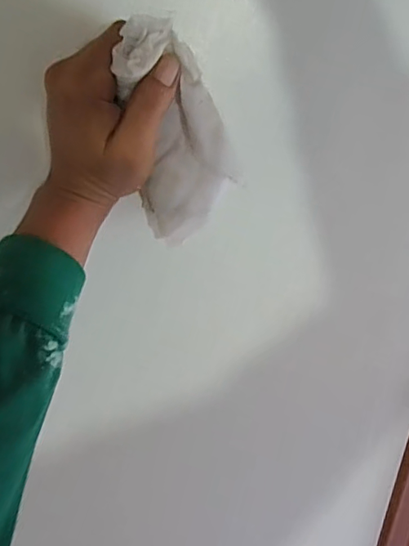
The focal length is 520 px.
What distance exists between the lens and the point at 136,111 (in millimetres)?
309

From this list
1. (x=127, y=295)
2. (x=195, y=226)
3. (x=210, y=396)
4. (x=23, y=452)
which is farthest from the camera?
(x=210, y=396)

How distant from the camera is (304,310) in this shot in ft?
1.689

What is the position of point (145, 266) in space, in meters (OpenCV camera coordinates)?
(-0.053, -0.008, 0.477)

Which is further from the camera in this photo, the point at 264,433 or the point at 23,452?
the point at 264,433

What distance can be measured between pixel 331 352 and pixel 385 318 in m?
0.064

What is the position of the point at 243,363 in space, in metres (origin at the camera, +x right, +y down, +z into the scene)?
(0.041, 0.091, 0.539)

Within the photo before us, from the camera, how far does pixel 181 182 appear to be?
0.353 meters

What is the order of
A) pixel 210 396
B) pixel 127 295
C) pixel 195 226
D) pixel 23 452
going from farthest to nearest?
pixel 210 396 > pixel 127 295 > pixel 195 226 > pixel 23 452

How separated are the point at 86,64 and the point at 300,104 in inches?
7.44

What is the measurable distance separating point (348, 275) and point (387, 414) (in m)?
0.168

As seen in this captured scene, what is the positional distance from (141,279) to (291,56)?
23.5 centimetres

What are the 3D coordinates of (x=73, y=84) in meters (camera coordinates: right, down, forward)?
(-0.080, -0.115, 0.308)

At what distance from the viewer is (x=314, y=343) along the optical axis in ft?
1.733

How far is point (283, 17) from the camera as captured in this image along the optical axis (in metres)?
0.381

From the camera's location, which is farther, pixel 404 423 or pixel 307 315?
pixel 404 423

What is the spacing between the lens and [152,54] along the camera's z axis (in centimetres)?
29.6

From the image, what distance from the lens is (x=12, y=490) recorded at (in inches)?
12.59

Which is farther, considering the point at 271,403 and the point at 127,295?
the point at 271,403

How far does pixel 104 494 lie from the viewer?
23.04 inches

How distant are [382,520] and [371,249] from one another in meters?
0.346

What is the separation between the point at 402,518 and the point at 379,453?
0.372 feet

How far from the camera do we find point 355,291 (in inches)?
19.82
